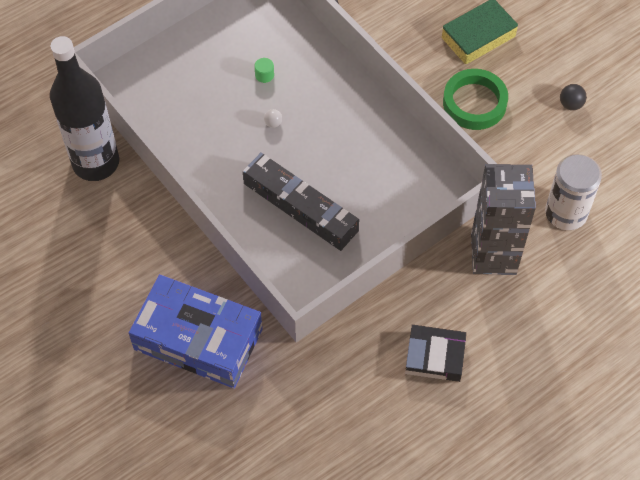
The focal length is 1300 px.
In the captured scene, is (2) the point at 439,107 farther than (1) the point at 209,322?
Yes

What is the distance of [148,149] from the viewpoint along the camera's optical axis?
1985 millimetres

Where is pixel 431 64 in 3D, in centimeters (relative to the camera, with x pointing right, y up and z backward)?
(18.4, 29.0, -214.5)

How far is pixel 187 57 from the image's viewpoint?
2150 mm

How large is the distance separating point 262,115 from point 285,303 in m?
0.38

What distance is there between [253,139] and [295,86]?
0.401ft

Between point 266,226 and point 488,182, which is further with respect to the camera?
point 266,226

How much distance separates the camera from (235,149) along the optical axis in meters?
2.06

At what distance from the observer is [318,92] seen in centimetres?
211.6

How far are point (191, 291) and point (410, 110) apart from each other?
0.48m

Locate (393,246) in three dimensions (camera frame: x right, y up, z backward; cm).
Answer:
(10.7, -0.9, -189.7)

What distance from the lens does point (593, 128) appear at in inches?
82.04

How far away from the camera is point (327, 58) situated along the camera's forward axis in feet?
7.05

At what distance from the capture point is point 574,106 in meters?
2.07

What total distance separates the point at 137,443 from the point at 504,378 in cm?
53.4

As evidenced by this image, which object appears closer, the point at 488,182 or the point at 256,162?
the point at 488,182

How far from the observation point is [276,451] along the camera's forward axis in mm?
1827
